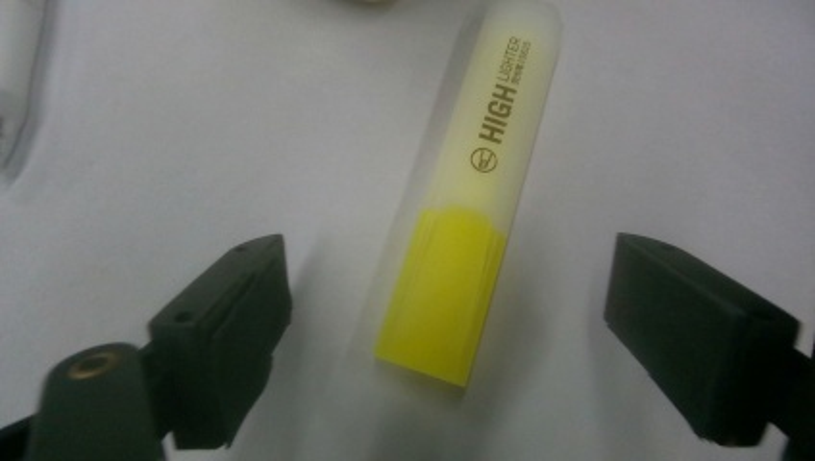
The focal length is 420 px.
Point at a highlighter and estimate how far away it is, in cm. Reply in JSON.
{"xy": [431, 327], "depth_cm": 10.2}
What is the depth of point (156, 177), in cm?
12.0
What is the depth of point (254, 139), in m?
0.126
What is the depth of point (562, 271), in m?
0.123
